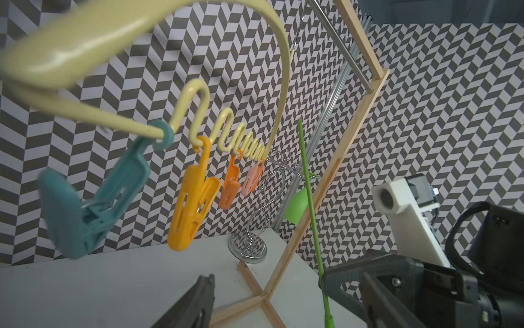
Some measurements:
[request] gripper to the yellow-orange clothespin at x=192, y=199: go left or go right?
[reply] left
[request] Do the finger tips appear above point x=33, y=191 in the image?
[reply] no
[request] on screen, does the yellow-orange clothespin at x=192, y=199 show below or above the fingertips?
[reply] above
